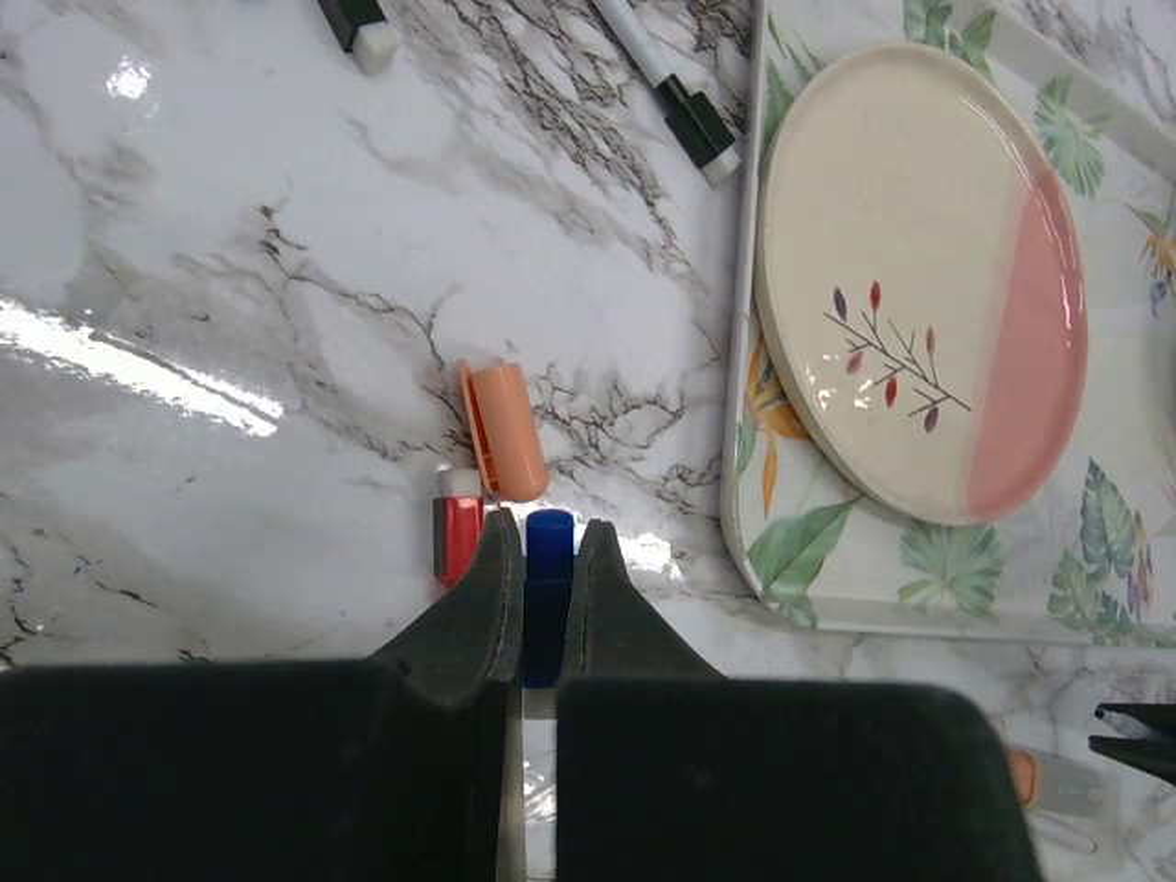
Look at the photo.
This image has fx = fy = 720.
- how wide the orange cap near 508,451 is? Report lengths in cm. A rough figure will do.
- 2 centimetres
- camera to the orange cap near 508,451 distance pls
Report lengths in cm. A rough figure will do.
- 21 centimetres
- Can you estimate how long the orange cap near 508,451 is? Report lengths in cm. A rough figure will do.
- 4 centimetres
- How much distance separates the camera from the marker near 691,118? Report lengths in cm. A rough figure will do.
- 26 centimetres
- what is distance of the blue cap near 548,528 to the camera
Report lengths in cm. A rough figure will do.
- 13 centimetres
